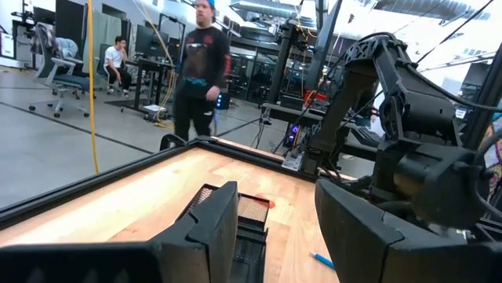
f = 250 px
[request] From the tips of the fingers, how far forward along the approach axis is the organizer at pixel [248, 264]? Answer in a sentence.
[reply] Moving straight along its axis, the tool tip reaches the level of the organizer at pixel [248, 264] after 7.1 in.
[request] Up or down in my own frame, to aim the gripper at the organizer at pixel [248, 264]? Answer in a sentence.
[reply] To aim directly at the organizer at pixel [248, 264], the end effector must shift, in its own frame, down.
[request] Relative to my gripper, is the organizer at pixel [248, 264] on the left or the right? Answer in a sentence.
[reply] The lateral correction needed for the organizer at pixel [248, 264] is to the left.
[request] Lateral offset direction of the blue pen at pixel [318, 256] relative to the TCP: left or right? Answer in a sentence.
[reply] In this image, the blue pen at pixel [318, 256] sits on the gripper's right.
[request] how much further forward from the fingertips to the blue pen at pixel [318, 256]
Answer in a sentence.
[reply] Along the tool axis, the blue pen at pixel [318, 256] sits beyond the tool tip by 8.9 in.
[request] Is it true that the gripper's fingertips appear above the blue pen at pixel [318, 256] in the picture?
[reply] Yes.
